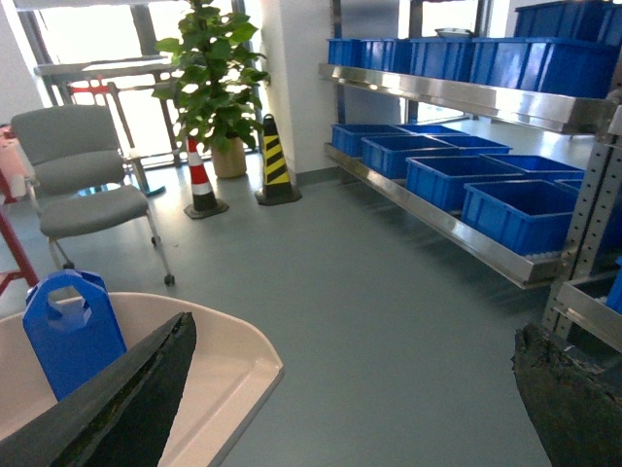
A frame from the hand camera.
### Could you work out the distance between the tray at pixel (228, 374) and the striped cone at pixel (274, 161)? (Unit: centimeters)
274.9

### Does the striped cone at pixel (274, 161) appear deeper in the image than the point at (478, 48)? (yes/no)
Yes.

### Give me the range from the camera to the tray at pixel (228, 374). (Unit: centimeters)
27.6

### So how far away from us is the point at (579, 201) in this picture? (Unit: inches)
50.1

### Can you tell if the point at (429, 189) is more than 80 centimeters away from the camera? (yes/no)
Yes.

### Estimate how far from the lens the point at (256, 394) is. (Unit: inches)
10.0

